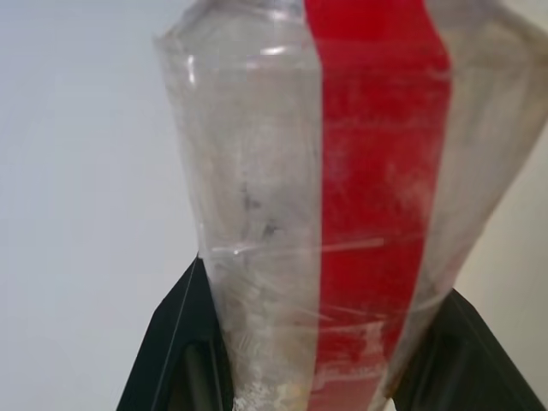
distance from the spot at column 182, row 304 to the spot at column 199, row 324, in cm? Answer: Roughly 0.7 cm
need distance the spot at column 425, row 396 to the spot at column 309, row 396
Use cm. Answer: Roughly 2.3 cm
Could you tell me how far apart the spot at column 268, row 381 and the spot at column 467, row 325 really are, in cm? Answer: Roughly 4.1 cm
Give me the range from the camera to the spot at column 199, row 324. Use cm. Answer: Roughly 6.3 cm
